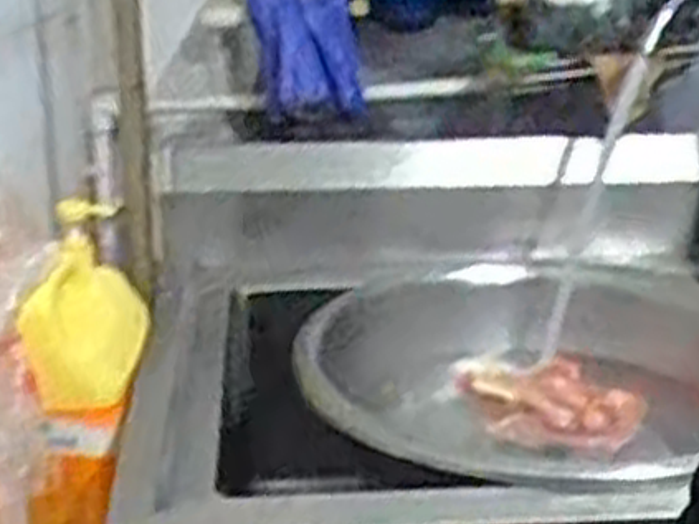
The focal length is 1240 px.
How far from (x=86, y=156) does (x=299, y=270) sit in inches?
12.34

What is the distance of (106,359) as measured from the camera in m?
1.042

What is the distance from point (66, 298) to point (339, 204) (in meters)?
0.368

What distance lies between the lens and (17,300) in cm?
96.1

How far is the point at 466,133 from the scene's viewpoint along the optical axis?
53.45 inches

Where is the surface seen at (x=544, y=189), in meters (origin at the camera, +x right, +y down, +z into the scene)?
(0.206, -0.077, 1.315)

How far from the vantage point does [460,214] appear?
1.315 metres

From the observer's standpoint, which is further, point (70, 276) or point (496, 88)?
point (496, 88)

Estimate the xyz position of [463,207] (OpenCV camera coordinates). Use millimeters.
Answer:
(120, -58, 1315)

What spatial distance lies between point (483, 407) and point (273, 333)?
0.773 ft

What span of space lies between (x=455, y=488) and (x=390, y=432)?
268 millimetres

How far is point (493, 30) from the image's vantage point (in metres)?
1.379

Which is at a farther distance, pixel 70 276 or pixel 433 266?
pixel 433 266

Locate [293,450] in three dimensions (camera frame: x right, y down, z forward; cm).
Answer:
(-5.9, 19.6, 129.6)

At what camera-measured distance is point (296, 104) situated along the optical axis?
4.439 ft

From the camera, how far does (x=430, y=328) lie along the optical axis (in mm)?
1249

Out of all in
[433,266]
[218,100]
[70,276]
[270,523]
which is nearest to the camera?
[270,523]

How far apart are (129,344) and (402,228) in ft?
1.136

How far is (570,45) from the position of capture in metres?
1.316

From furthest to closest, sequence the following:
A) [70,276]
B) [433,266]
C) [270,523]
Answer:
[433,266]
[70,276]
[270,523]

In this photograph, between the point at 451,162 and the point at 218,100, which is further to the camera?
the point at 218,100

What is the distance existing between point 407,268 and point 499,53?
295mm

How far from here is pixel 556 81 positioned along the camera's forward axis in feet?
4.260
